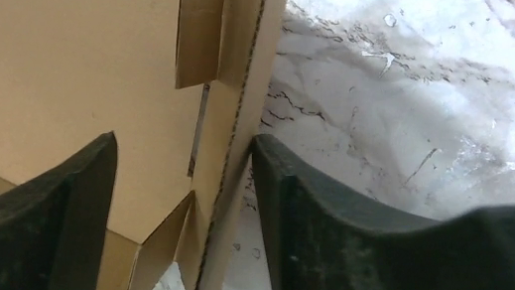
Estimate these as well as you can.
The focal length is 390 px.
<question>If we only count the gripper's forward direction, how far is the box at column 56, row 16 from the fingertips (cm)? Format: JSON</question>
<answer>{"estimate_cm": 11.2}</answer>
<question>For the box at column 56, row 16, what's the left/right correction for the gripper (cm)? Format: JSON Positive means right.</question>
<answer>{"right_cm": -8.3}</answer>
